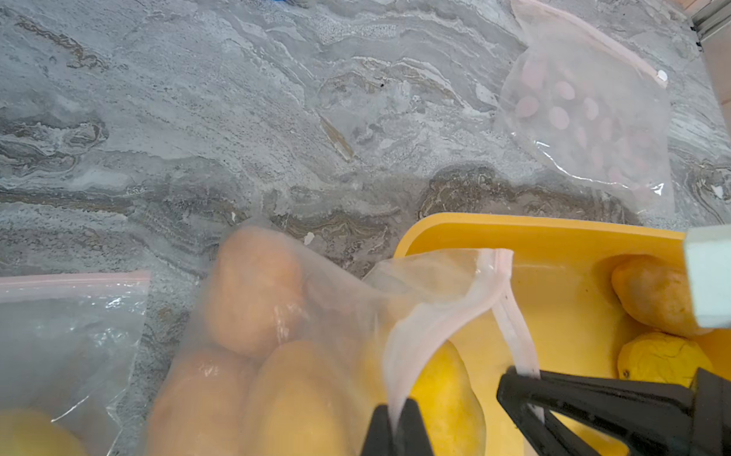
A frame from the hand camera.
How far is point (583, 181) from point (376, 215)? Report lengths in cm. Roughly is fine.
The estimated distance from point (376, 215) to point (583, 181) is 25cm.
What's the distance from my viewpoint to point (700, 439)? Report lengths in cm. Roughly is fine.
The camera sees point (700, 439) at a depth of 14cm.
What's the camera depth reading for point (78, 247)? Report lengths in cm. Roughly is fine.
Looking through the camera, point (78, 247) is about 29cm away.
Need depth of point (376, 215) from the camera. Report lengths in cm. Roughly is fine.
The distance from the camera to point (376, 215) is 35cm.
Quick one: depth of point (111, 208)? Report lengths in cm. Roughly is fine.
The depth of point (111, 208) is 30cm.
Estimate the distance between the camera and point (583, 181). Report lengths in cm. Roughly is fine.
Relative to the camera, point (583, 181) sits at a depth of 43cm.
I'd like to know the distance between point (78, 247) and point (693, 338). Report lengths in cm. Roughly is fine.
A string stretched from point (78, 247) to point (693, 338) would measure 53cm.
Estimate, in the real 3D scene, the distance from point (111, 208) to point (248, 30). Report lengths in cm. Roughly is fine.
The straight-line distance between point (111, 208) and point (248, 30) is 19cm.
